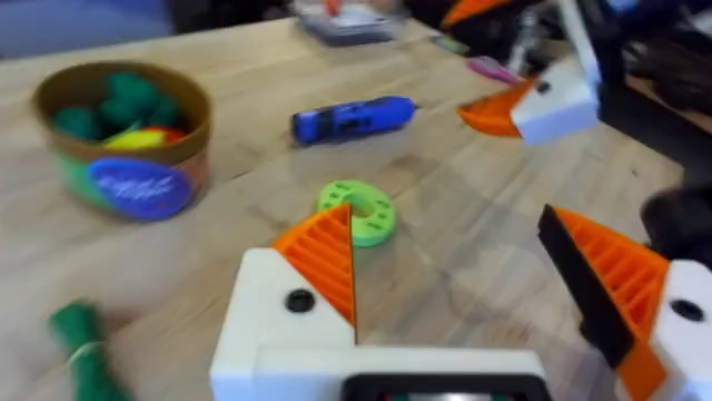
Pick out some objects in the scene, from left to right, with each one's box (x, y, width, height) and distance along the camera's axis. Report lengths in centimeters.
1. green bundle: [49, 301, 80, 100]; 28.2 cm
2. green ball: [52, 107, 51, 34]; 33.0 cm
3. green ball: [99, 98, 45, 30]; 37.0 cm
4. yellow toy: [103, 128, 63, 22]; 31.9 cm
5. green ball: [108, 72, 54, 41]; 37.0 cm
6. green ball: [147, 97, 31, 30]; 38.7 cm
7. clear plastic container: [293, 0, 111, 46]; 80.3 cm
8. green ring: [317, 180, 79, 67]; 45.6 cm
9. pink object: [466, 56, 56, 29]; 89.4 cm

